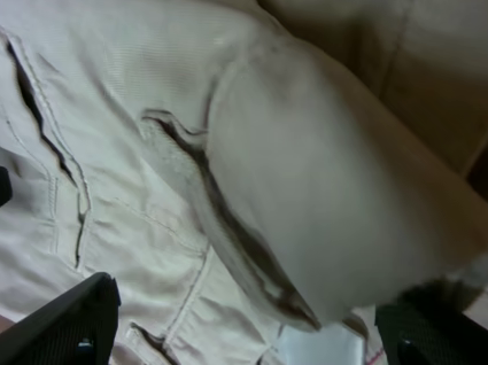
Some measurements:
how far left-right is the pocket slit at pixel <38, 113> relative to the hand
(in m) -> The left/right gap between the gripper fingers and the pocket slit at pixel <38, 113> measures 0.084 m to the left.
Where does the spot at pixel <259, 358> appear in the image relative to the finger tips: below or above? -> In the image, the spot at pixel <259, 358> is below the finger tips.
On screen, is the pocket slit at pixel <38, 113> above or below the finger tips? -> In the image, the pocket slit at pixel <38, 113> is above the finger tips.
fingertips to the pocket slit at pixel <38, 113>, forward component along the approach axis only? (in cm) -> Moving straight along its axis, the tool tip reaches the level of the pocket slit at pixel <38, 113> after 7.1 cm.
